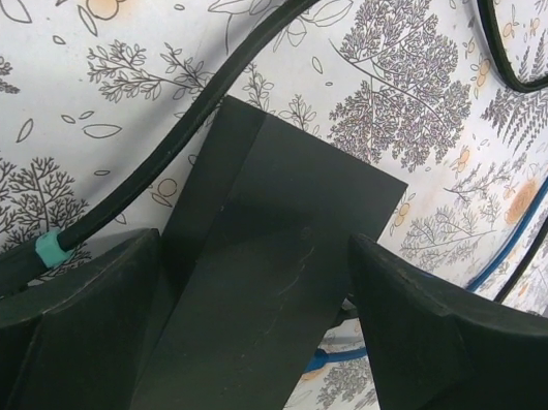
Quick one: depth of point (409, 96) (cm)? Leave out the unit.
20.8
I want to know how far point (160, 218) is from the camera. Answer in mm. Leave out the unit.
149
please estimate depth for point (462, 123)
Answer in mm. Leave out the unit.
253
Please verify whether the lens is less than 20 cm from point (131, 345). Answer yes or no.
Yes.
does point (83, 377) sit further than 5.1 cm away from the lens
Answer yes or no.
Yes.
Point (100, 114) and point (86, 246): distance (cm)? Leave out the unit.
4.6
